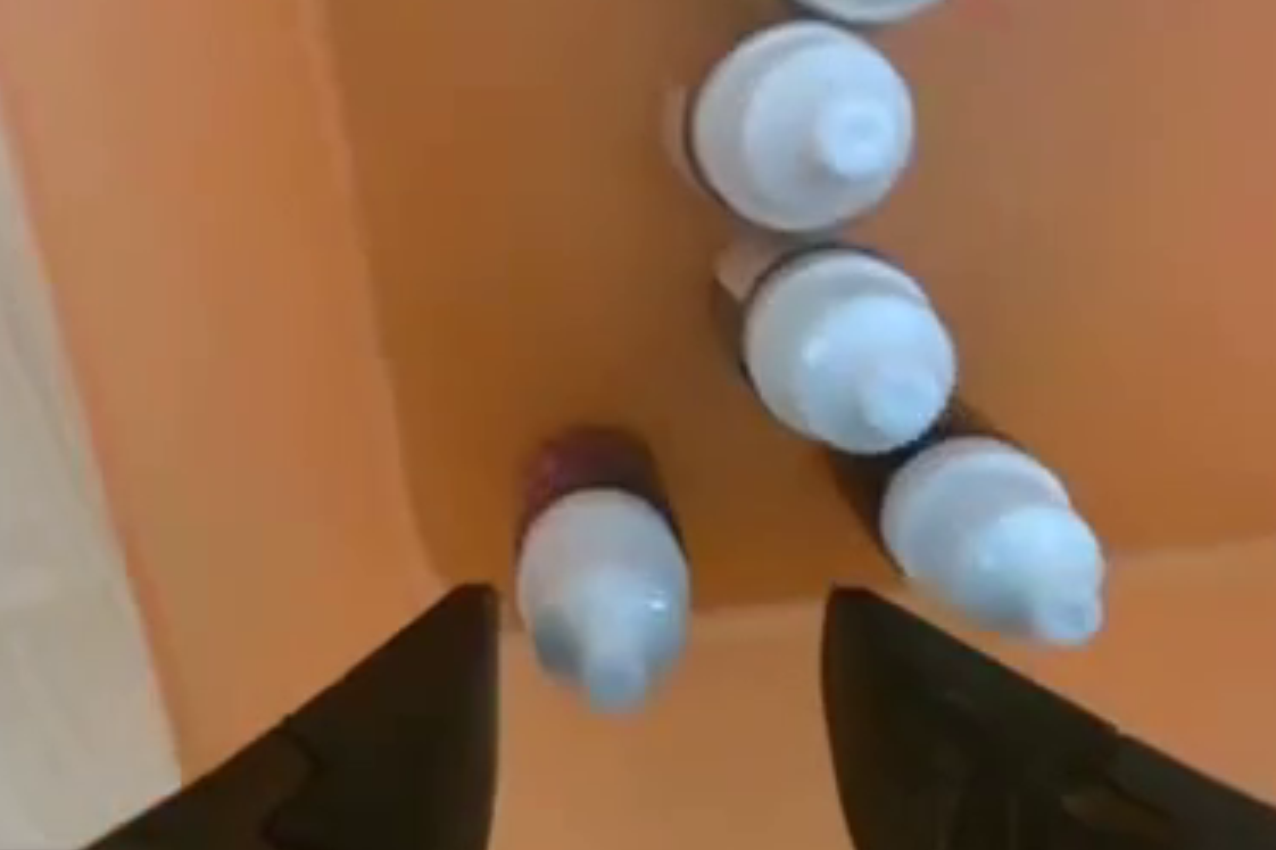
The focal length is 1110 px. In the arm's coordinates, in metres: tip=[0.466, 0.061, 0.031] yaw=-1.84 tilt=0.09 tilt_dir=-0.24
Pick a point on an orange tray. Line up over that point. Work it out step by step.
Orange tray: at (1247, 175)
Spot straight below the gripper: (668, 670)
Offset right in the image ≈ 0.076 m
Offset up in the image ≈ 0.048 m
Image right, in the arm's axes = (cos(yaw), sin(yaw)) = (cos(-1.84), sin(-1.84)) = (-0.266, -0.964)
Image up, in the arm's axes = (-sin(yaw), cos(yaw)) = (0.964, -0.266)
Move = offset right · image right + offset up · image up = 0.076 · (-0.266, -0.964) + 0.048 · (0.964, -0.266) = (0.026, -0.086) m
Target = tip + move = (0.466, 0.061) + (0.026, -0.086) = (0.492, -0.025) m
Length of the move = √(0.026² + (-0.086)²) = 0.090 m
Lined up already (within 0.02 m)? 0.090 ≥ 0.02, so no
